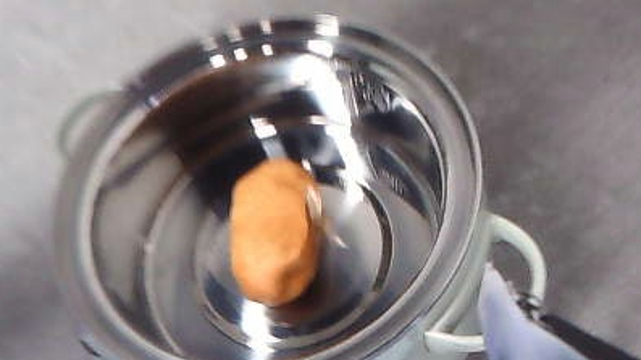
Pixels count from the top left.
left or right from the gripper to the potato seen at [275, 231]: right
forward distance from the fingertips along the gripper's pointing direction to the potato seen at [275, 231]: 26.4 centimeters
